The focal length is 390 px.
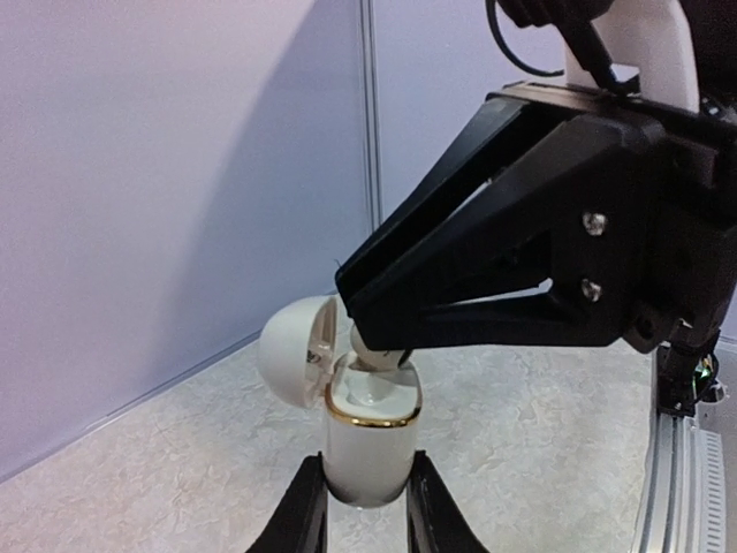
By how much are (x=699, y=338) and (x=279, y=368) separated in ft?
0.37

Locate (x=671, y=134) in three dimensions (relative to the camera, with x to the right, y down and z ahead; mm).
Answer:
(75, -33, 71)

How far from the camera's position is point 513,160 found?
4.10 inches

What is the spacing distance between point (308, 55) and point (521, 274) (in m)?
0.81

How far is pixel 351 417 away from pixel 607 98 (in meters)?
0.11

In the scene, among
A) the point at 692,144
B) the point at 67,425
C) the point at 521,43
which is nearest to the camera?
the point at 692,144

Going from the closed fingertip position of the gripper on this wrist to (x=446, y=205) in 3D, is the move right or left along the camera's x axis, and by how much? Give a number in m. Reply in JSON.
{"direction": "right", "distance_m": 0.021}

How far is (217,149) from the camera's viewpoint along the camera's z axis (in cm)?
64.0

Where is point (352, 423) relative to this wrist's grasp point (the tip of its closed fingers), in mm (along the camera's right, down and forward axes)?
(-3, -22, -17)

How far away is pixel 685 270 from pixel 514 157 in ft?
0.19

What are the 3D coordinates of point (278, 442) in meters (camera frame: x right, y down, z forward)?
(-0.119, 0.235, 0.494)

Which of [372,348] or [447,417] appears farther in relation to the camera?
[447,417]

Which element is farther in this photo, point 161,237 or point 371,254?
point 161,237

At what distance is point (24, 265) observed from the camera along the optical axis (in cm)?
40.8

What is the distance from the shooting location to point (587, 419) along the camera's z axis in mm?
480

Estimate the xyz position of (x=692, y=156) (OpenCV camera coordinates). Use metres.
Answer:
(0.075, -0.026, 0.066)

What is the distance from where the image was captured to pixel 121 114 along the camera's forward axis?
1.587 ft

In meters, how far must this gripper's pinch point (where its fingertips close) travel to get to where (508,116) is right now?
0.11

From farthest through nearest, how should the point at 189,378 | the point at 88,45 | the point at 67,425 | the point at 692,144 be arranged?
the point at 189,378
the point at 67,425
the point at 88,45
the point at 692,144

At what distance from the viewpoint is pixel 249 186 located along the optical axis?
71.7 centimetres

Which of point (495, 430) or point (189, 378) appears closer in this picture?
point (495, 430)

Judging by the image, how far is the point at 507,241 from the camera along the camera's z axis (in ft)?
0.27

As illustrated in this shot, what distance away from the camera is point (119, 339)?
21.73 inches

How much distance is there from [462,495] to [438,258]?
42.1 centimetres

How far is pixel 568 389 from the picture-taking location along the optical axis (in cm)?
54.8

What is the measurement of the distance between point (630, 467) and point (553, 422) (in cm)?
13.5

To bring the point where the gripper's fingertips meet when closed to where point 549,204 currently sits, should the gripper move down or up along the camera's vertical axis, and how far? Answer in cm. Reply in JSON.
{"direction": "up", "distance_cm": 6.7}
